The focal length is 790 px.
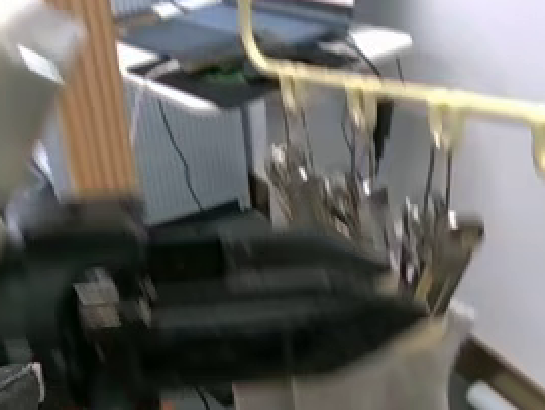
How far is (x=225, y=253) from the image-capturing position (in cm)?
22.0

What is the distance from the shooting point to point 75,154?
57.1cm

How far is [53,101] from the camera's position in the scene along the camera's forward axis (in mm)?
183

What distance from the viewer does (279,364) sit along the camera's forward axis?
21.3cm

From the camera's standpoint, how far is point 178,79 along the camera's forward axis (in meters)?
1.142

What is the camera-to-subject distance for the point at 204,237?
0.220m

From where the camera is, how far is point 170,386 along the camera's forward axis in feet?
0.683

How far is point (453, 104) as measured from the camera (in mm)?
296
